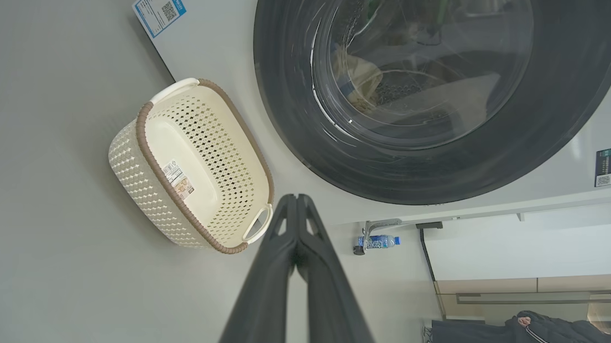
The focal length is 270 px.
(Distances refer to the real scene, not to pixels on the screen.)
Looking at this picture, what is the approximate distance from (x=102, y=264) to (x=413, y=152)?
52.7cm

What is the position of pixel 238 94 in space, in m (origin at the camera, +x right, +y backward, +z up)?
(-0.130, -0.512, 0.150)

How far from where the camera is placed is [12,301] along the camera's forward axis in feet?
0.96

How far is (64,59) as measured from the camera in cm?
39.3

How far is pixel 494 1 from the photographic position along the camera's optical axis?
35.1 cm

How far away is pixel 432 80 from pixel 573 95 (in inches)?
6.97

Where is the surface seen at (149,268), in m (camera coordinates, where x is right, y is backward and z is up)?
(-0.265, -0.449, -0.165)

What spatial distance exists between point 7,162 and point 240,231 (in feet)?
1.14

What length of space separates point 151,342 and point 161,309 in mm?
50

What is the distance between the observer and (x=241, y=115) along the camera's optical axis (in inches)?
21.02

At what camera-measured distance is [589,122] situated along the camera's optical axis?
366mm

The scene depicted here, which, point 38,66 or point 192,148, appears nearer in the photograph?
point 38,66

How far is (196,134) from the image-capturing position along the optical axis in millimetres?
557

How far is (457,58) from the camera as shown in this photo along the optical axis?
41.0 cm

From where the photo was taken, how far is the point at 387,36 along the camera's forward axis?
0.43m

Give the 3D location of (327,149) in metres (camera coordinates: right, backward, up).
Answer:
(0.040, -0.485, 0.039)

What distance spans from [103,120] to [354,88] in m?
0.43

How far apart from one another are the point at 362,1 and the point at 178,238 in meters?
0.48

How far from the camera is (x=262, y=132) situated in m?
0.54
